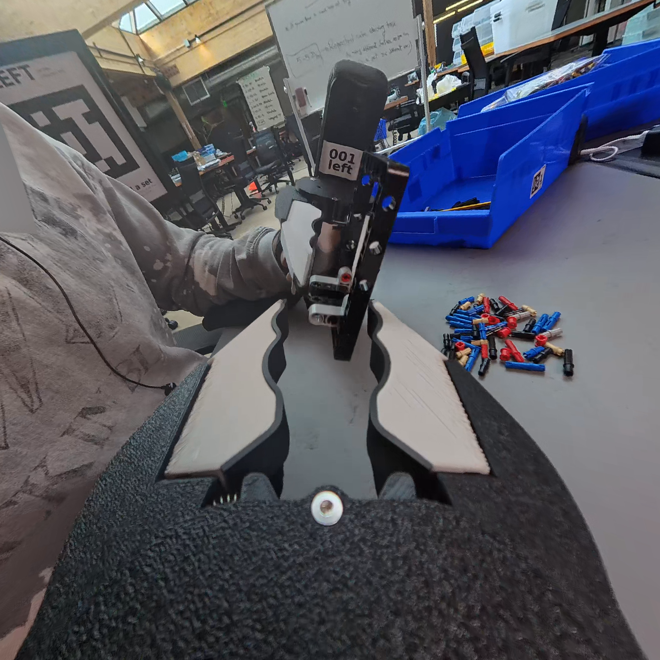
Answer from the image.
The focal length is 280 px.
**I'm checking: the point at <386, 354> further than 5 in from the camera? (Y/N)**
N

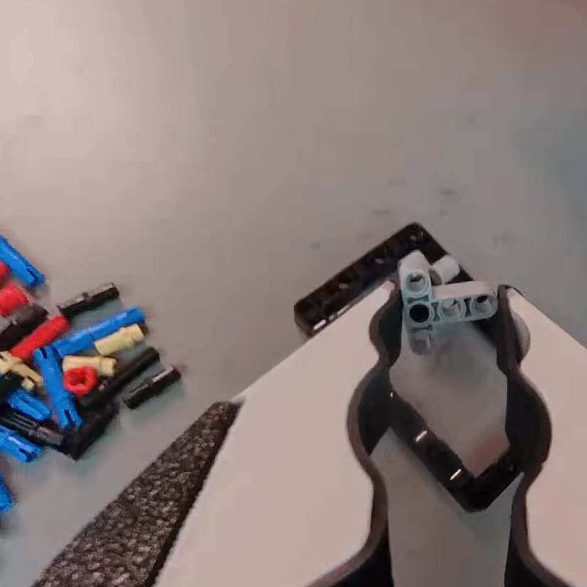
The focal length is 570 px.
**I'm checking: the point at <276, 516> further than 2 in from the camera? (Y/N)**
Y

